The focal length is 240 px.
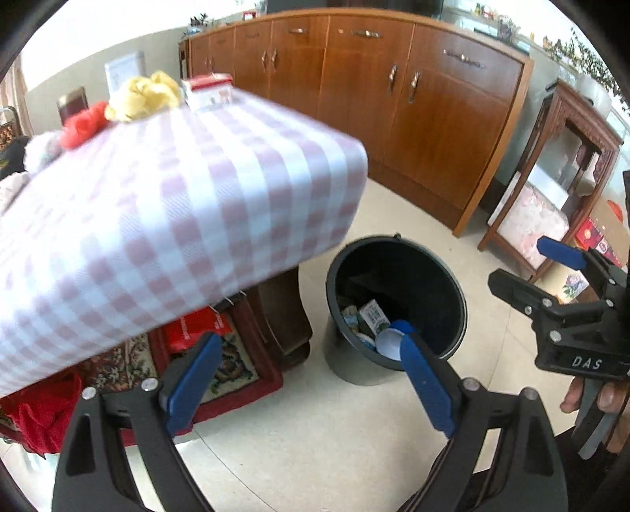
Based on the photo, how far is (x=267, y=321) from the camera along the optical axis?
1.088 ft

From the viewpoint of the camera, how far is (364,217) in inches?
32.41

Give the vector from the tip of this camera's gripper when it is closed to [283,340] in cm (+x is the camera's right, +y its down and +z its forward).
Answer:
(-3.8, 7.8, 23.2)

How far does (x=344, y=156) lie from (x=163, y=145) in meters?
0.141

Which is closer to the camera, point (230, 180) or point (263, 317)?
point (230, 180)

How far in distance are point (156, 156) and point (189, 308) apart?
0.388ft

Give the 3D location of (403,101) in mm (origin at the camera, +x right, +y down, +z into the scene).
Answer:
(344, -599, 662)

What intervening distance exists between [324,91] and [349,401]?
3.742 ft

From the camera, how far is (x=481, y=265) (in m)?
0.736

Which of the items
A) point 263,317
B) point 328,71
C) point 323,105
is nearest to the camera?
point 263,317

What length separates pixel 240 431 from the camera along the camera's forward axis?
0.390 metres

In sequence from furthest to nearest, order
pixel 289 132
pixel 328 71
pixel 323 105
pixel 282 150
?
1. pixel 323 105
2. pixel 328 71
3. pixel 289 132
4. pixel 282 150

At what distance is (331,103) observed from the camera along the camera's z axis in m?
0.874

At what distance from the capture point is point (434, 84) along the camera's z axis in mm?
541

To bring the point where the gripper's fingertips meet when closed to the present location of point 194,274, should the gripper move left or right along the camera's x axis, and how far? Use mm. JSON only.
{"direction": "left", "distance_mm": 72}

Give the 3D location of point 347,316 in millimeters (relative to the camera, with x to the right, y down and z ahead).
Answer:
(88, 107, 522)

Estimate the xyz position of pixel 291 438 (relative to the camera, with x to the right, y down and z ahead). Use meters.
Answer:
(-0.032, 0.339, 0.393)

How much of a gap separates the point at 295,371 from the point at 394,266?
30.0 centimetres

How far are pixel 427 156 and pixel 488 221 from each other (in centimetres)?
35.5

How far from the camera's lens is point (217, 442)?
0.366 metres

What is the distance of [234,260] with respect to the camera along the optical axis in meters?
0.155

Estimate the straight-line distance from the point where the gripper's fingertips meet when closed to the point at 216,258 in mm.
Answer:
71

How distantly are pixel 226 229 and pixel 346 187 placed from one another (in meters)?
0.087

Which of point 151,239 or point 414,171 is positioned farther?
point 414,171

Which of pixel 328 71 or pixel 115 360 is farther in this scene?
pixel 328 71

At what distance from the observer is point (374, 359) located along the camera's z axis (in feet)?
0.904

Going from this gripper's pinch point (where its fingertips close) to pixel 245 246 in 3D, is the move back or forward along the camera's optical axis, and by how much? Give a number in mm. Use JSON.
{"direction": "forward", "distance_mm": 20}
